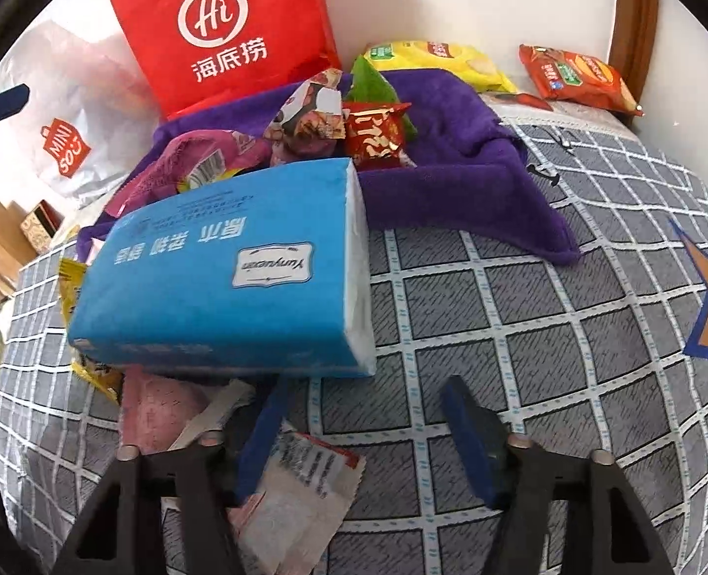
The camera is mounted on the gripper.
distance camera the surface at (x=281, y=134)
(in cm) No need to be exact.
16 cm
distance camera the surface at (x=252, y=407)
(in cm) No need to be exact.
9 cm
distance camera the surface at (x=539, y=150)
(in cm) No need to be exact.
19 cm
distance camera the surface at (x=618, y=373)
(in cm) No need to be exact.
10 cm
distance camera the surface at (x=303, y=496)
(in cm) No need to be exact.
10 cm
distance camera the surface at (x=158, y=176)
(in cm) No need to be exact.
16 cm
